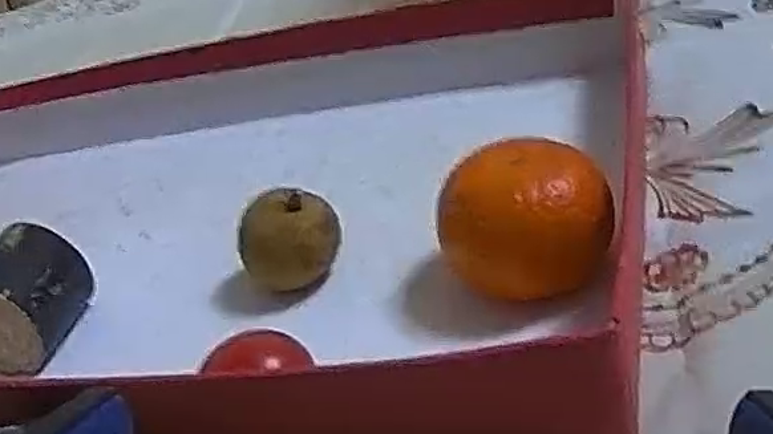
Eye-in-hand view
### What's the minimum gripper opening that fits around the small brown fruit at x=286, y=231 in inches? No need to be exact. Spell it out.
one inch

### Between the red tray and the orange at x=522, y=207, which is at greater depth?
the red tray

